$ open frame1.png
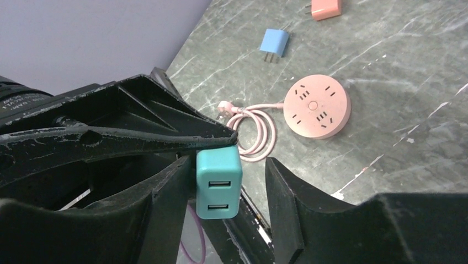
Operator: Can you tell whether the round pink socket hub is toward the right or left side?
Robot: right
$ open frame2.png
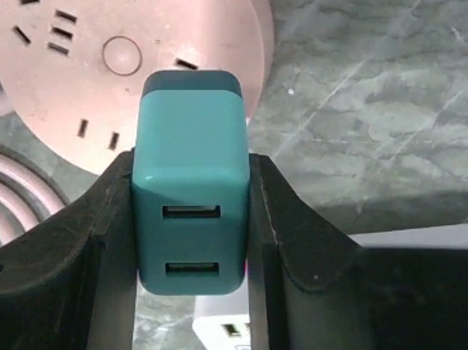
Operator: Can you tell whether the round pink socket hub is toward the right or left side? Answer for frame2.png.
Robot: left
